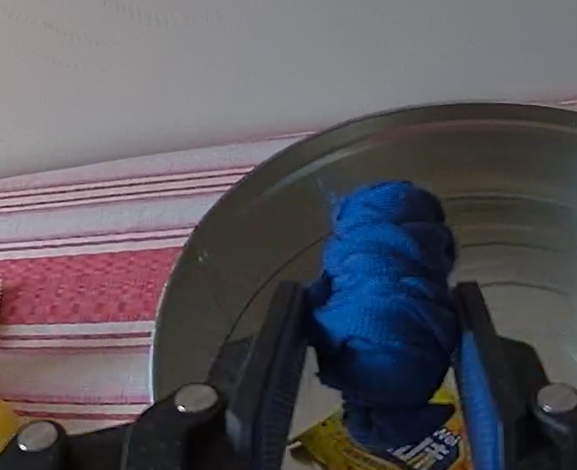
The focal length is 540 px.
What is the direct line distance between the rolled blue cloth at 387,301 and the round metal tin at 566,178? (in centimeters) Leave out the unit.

22

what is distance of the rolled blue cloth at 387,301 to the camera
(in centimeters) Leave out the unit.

10

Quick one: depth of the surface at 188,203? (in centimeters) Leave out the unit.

33

